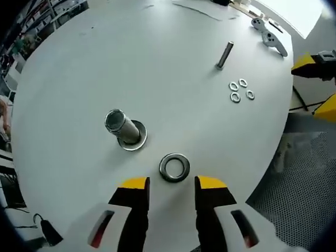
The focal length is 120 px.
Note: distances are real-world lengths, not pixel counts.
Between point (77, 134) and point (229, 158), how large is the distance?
22.4 centimetres

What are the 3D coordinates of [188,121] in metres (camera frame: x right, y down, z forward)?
(0.028, -0.006, 0.159)

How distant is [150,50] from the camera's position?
0.200 meters

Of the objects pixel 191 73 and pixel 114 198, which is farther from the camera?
pixel 191 73

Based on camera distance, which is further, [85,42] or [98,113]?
[85,42]

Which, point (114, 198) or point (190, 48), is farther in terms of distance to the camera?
point (190, 48)

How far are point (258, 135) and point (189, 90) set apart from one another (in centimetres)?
13.2

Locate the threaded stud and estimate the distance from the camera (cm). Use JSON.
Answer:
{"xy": [121, 126], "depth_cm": 8.8}

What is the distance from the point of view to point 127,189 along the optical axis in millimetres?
79

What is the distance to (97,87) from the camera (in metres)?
0.174

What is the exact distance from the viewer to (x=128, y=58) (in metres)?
0.194

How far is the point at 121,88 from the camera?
0.172 metres

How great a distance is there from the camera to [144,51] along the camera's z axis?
0.654 feet

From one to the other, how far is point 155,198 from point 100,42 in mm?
346

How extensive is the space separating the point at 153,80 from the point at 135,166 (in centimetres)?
12.7

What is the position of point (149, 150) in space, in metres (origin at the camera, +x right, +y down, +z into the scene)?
(-0.023, 0.031, 0.147)

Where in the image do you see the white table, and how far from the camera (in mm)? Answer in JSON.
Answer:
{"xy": [151, 53], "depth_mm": 198}

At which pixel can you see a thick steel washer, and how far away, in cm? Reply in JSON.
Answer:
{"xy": [174, 167], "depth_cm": 14.1}

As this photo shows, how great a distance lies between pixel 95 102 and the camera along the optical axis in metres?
0.165

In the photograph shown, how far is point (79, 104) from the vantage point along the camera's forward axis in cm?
16.4
